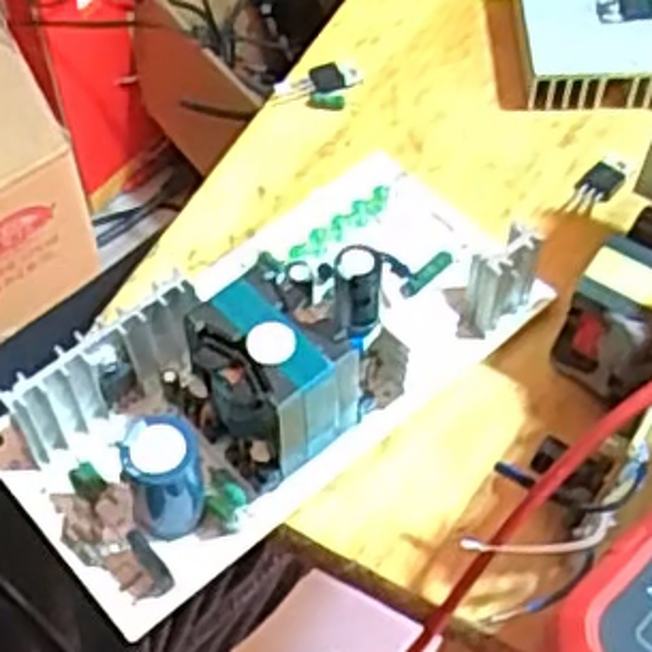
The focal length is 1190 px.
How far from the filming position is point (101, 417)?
31.5 centimetres

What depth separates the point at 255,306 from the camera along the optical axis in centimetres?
28.5

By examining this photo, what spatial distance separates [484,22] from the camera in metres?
0.403

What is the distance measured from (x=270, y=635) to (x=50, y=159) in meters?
0.372

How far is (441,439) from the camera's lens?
0.316 m

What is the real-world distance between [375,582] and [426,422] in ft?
0.151

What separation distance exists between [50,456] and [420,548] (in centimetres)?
9.8

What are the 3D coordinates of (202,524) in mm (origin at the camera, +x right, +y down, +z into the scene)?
(-31, 49, 294)

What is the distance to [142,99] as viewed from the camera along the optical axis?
1.002 m

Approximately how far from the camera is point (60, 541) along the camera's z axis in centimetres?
29.6

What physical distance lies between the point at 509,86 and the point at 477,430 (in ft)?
0.414

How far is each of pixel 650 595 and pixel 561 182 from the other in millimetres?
148

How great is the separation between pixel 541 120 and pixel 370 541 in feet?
0.499

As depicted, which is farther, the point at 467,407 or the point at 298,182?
the point at 298,182

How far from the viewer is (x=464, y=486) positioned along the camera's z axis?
30.8cm

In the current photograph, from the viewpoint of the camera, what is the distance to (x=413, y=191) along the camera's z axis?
1.162 feet

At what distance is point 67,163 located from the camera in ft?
2.420

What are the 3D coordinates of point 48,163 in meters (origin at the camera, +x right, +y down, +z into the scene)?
(-0.172, -0.100, 0.721)

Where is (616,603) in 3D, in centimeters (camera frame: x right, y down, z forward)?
(5.9, 5.7, 25.2)
